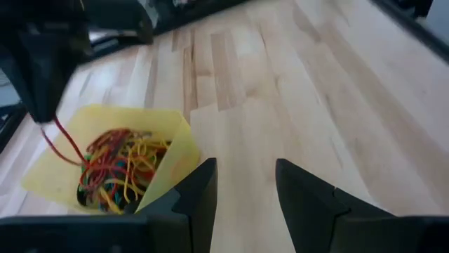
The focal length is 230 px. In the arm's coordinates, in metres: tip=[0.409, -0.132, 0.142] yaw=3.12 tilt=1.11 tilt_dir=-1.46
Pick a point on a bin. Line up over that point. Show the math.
Bin: at (168, 165)
Spot straight below the gripper: (276, 245)
Error right in the image ≈ -0.091 m
Error up in the image ≈ 0.066 m
Image right, in the arm's axes = (cos(yaw), sin(yaw)) = (cos(3.12), sin(3.12)) = (-1.000, 0.022)
Image up, in the arm's axes = (-sin(yaw), cos(yaw)) = (-0.022, -1.000)
Move = error right · image right + error up · image up = -0.091 · (-1.000, 0.022) + 0.066 · (-0.022, -1.000) = (0.090, -0.068) m
Goal = tip + move = (0.409, -0.132) + (0.090, -0.068) = (0.499, -0.200) m
Distance to move = √(0.090² + (-0.068)²) = 0.113 m
Lined up already (within 0.02 m)? 0.113 ≥ 0.02, so no
